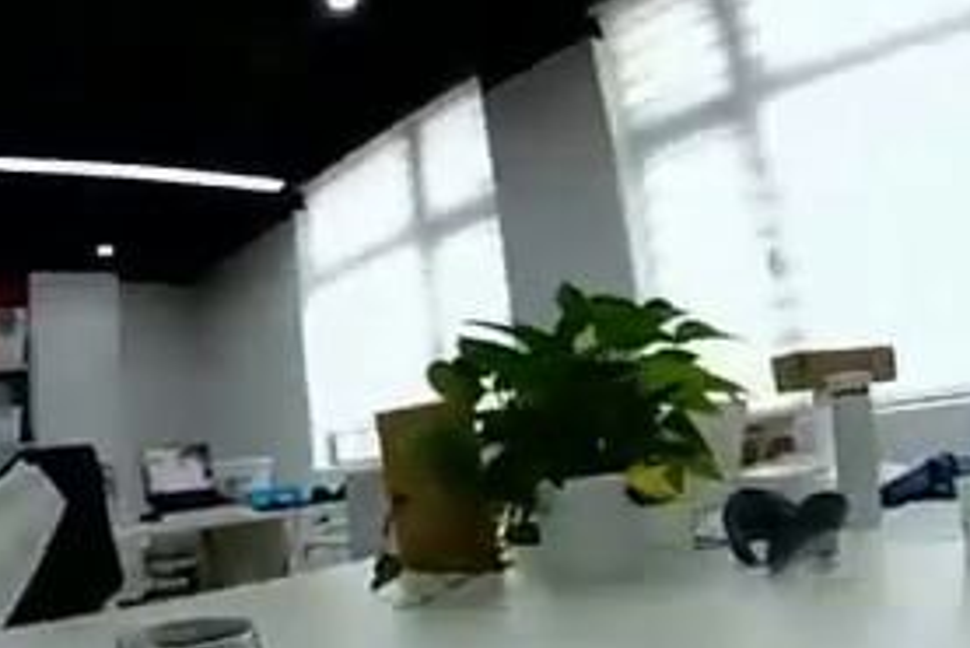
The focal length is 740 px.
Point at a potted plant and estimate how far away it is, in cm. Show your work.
Location: (579, 436)
Opposite edges: (499, 509), (670, 305)
Size in pixels = sqrt((670 - 499)^2 + (509 - 305)^2) = 266 px
Physical size ≈ 32.3 cm
Distance from the camera = focal length * physical size / size in pixels = 740 * 32.3 / 266 = 89.9 cm
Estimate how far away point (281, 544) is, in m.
3.10
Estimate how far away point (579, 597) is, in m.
0.79
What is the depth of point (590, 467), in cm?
88.8
